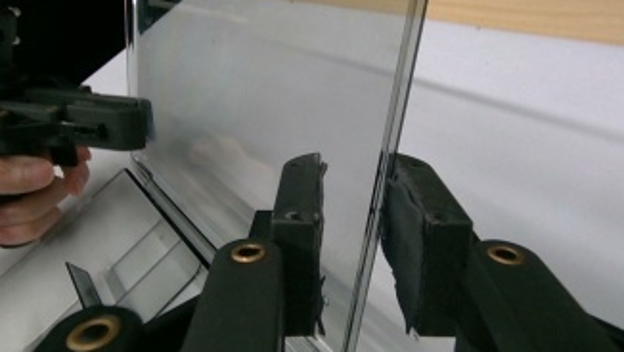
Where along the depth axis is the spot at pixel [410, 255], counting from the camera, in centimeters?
Roughly 7.8 centimeters.

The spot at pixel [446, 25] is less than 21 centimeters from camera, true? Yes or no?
No.

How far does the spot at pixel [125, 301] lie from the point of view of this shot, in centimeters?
Roughly 20.7 centimeters.

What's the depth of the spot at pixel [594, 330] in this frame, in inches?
Roughly 2.0 inches.

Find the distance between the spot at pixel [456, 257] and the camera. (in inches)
Roughly 2.9 inches.

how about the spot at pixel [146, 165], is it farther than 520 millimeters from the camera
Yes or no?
No.

